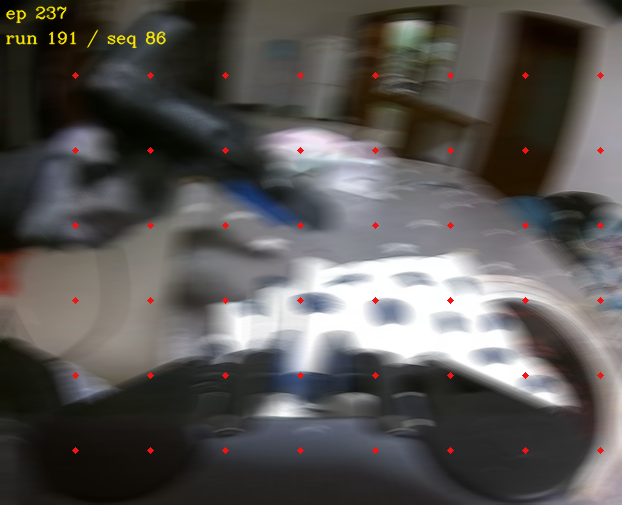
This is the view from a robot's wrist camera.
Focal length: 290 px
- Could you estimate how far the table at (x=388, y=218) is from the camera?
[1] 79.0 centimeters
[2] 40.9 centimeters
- 2
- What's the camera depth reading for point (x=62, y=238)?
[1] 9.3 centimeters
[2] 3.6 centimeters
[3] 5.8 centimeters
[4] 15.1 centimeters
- 4
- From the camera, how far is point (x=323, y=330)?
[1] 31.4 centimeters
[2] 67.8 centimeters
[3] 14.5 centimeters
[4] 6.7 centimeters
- 3
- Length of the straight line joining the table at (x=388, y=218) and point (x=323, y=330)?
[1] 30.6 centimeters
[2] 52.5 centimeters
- 1
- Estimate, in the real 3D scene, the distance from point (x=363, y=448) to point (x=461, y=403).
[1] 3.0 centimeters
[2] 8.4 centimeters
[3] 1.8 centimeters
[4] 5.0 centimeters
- 1
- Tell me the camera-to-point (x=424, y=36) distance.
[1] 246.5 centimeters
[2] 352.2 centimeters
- 1
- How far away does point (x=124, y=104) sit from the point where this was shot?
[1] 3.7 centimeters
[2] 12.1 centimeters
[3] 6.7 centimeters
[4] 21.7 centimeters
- 2
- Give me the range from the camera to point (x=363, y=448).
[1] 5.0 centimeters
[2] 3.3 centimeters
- 1
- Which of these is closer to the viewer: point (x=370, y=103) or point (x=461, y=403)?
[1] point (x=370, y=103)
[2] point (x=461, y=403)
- 2
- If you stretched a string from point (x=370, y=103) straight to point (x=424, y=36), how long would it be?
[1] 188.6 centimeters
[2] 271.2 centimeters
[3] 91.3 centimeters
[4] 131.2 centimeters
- 4
